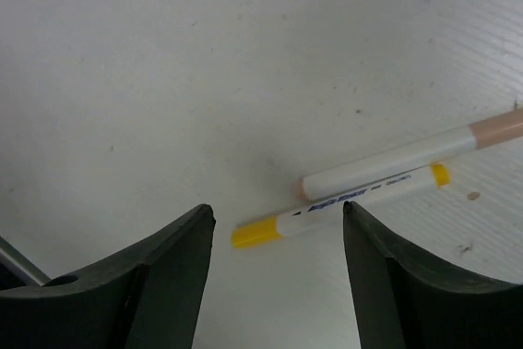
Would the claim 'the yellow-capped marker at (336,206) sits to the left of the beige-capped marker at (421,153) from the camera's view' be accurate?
yes
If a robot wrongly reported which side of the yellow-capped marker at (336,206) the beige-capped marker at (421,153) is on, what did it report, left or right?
left
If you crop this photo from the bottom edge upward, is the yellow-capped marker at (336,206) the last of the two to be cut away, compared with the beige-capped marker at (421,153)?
no
